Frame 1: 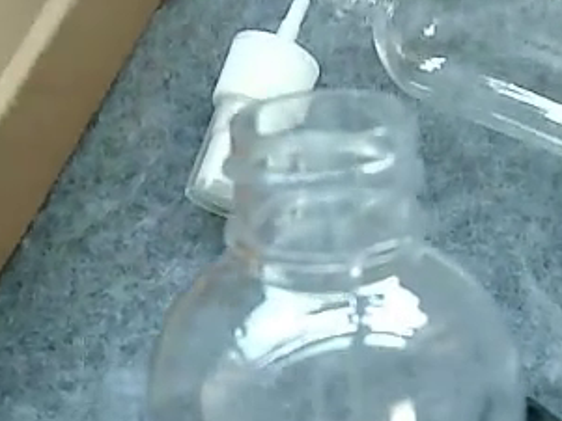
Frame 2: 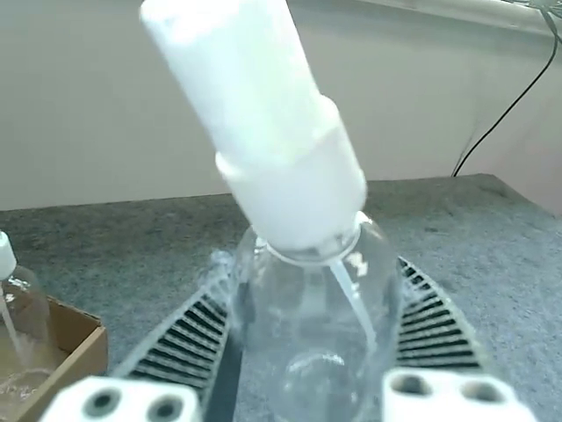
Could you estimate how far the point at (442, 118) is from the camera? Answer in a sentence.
From the lens, the point at (442, 118) is about 621 mm away.

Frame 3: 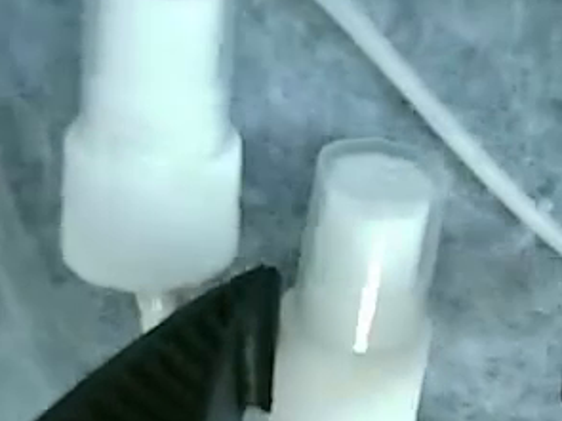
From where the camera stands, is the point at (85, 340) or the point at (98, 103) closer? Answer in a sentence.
The nearer to the camera, of the point at (85, 340) and the point at (98, 103), is the point at (98, 103).

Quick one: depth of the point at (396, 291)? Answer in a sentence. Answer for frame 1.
The range from the camera to the point at (396, 291) is 99 mm.

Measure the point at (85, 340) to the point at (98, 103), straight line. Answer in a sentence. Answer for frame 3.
From the point at (85, 340) to the point at (98, 103) it is 51 mm.

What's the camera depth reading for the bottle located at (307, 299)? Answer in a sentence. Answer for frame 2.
The range from the camera to the bottle located at (307, 299) is 95 mm.

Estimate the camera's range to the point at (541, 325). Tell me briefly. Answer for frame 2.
The point at (541, 325) is at a depth of 377 mm.

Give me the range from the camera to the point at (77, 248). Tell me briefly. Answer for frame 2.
The point at (77, 248) is at a depth of 370 mm.

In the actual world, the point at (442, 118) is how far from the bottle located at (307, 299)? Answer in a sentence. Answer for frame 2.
The distance of the point at (442, 118) from the bottle located at (307, 299) is about 603 mm.

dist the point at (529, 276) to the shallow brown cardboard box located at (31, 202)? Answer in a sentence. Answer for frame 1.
The actual distance between the point at (529, 276) and the shallow brown cardboard box located at (31, 202) is close to 122 mm.

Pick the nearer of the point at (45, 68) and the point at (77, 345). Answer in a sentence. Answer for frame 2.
In the depth comparison of the point at (45, 68) and the point at (77, 345), the closer one is the point at (77, 345).

